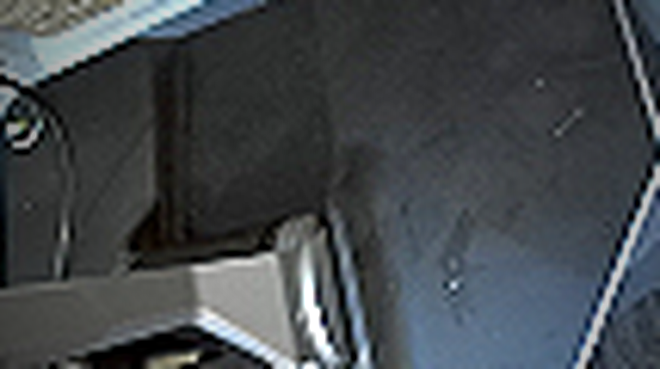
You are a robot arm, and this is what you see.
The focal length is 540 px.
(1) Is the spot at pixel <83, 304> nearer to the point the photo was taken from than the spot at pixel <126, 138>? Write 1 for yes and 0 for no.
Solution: 1
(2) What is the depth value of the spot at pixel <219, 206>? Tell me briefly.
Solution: Roughly 0.524m from the viewpoint.
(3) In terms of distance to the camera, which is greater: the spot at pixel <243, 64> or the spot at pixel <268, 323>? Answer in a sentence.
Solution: The spot at pixel <243, 64> lies farther out.
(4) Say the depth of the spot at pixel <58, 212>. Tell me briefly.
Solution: Estimated at 0.570m.
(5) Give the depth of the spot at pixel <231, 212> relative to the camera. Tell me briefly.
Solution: 0.516m.
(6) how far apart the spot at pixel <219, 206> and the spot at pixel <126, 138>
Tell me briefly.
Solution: Somewhere around 0.126m.
